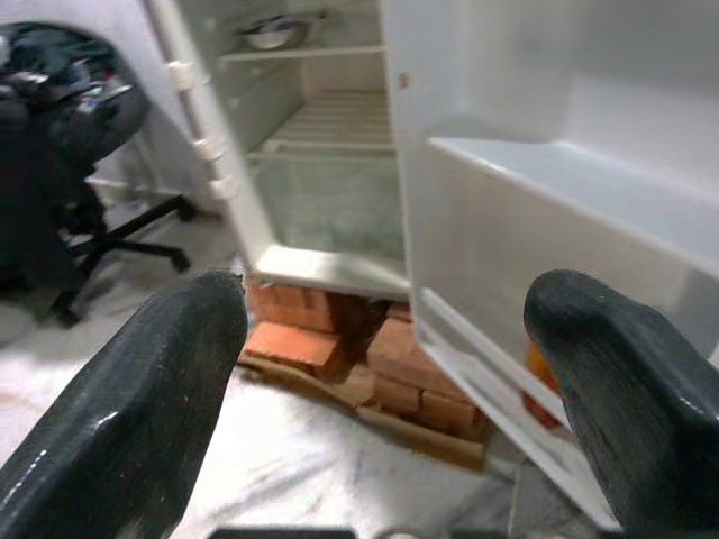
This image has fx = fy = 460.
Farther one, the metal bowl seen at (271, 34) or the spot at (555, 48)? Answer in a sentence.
Of the two, the metal bowl seen at (271, 34) and the spot at (555, 48), the farther is the metal bowl seen at (271, 34).
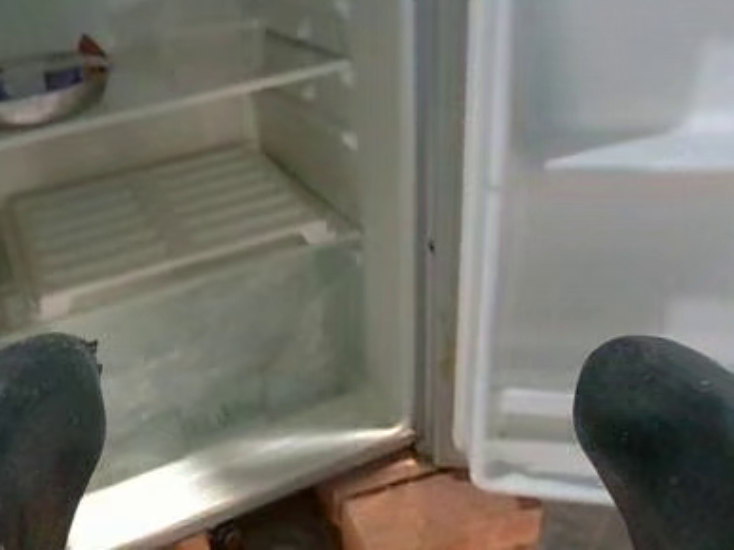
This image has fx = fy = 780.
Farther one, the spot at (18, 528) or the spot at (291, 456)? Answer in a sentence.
Of the two, the spot at (18, 528) and the spot at (291, 456), the farther is the spot at (291, 456).
